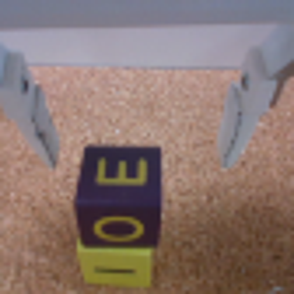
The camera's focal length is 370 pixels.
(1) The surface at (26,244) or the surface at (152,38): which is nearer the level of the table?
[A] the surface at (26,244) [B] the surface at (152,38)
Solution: [A]
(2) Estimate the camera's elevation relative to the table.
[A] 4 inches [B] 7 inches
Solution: [B]
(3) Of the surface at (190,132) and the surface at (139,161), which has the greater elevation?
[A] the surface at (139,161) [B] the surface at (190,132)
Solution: [A]
